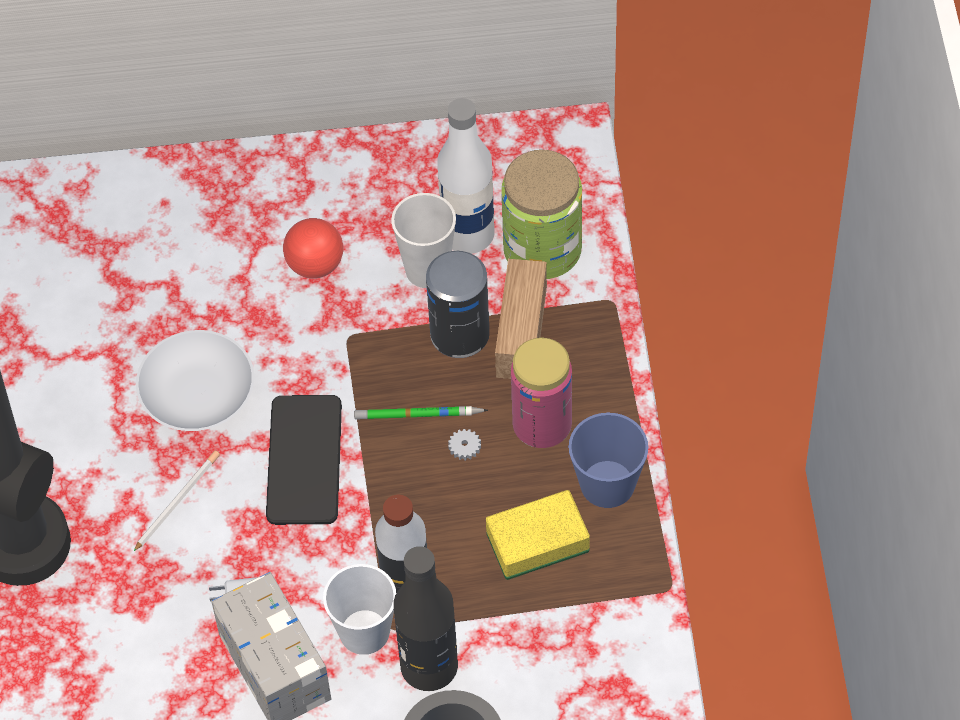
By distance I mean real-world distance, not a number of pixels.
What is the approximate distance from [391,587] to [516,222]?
1.491 ft

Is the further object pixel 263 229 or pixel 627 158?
pixel 627 158

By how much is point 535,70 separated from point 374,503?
0.576 metres

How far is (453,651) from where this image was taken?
9.482 feet

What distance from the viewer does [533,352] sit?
298.7 cm

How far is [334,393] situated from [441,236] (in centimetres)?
21.9

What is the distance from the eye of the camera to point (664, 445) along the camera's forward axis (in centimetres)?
417.0

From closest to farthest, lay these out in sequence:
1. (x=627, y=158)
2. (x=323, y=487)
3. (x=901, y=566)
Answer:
(x=323, y=487) → (x=901, y=566) → (x=627, y=158)

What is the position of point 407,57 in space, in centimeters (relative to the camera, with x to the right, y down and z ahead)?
(-8.3, -34.6, 324.9)

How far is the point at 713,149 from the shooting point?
175.32 inches

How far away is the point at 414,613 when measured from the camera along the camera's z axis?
9.185 ft

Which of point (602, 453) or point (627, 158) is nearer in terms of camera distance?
point (602, 453)

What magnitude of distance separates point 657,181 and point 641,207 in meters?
0.056

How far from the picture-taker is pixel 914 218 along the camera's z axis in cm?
310.6

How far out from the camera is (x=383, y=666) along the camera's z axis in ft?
9.665

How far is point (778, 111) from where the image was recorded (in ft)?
14.728

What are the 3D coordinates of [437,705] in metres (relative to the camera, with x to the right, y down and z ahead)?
(-0.043, 0.349, 2.868)
